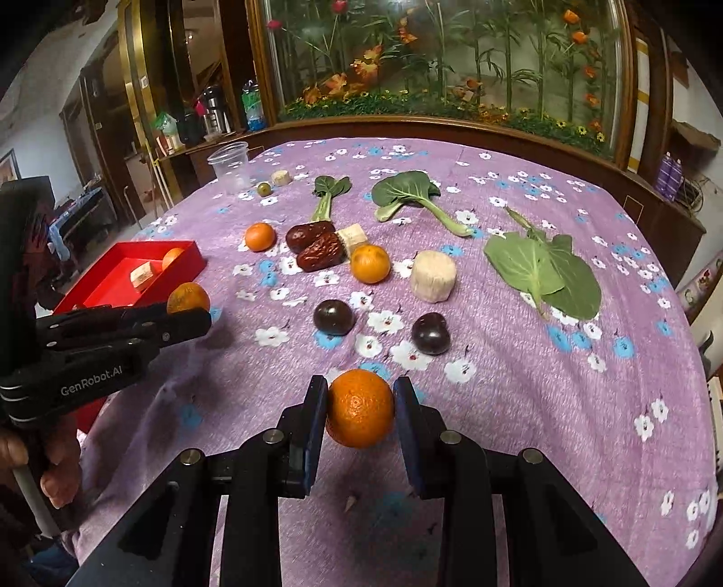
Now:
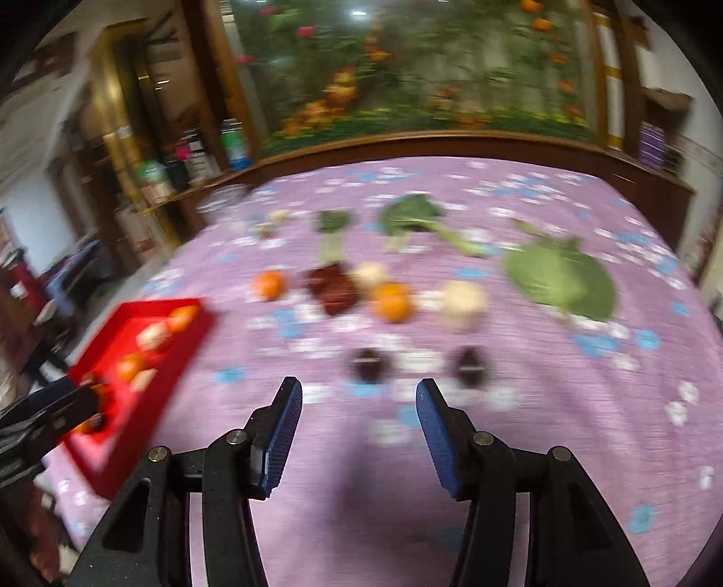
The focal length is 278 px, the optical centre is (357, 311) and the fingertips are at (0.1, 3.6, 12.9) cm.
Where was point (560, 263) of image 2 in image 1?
[544, 256]
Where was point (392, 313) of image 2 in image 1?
[366, 273]
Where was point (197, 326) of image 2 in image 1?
[184, 268]
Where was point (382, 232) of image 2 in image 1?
[376, 202]
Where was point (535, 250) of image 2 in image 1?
[521, 240]
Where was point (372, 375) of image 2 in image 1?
[335, 326]
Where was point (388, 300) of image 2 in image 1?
[364, 261]
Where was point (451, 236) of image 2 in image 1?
[442, 215]
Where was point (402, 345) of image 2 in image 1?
[371, 304]
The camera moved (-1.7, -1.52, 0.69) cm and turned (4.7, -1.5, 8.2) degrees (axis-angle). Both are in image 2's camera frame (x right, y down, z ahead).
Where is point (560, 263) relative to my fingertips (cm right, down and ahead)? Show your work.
In image 1: (544, 256)
Lens distortion: too large to triangulate
Depth by eye ≈ 21.0 cm
Right of the camera ≈ 19.3 cm
Down from the camera ≈ -4.5 cm
From the fingertips = (right, down, depth) − fingertips = (19.3, -4.5, 21.0) − (0.1, 3.6, 12.9) = (19.2, -8.1, 8.1) cm
Between the fingers? no
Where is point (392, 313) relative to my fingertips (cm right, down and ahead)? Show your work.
In image 1: (366, 273)
Lens distortion: small
Without the rotation = (366, 273) rotated by (-4.7, 1.5, -8.2) degrees = (369, 295)
Parallax in x = 369 − 392 = -23 px
Pixels from centre = 369 − 357 = 12 px
Depth = (focal length × move right − pixels from centre × move ahead) ÷ parallax = (278 × (-1.7) − 12 × 0.69) ÷ (-23) = (-472.6 − 8.28) ÷ (-23) = -480.88 ÷ (-23) = 20.9 cm
Right of the camera = (x − centre x) × depth ÷ focal length = (392 − 357) × 20.9 ÷ 278 = 2.6 cm
Down from the camera = (y − centre y) × depth ÷ focal length = (313 − 311) × 20.9 ÷ 278 = 0.2 cm
From the fingertips = (right, down, depth) − fingertips = (2.6, 0.2, 20.9) − (0.1, 3.6, 12.9) = (2.5, -3.4, 8.0) cm
Between the fingers? no
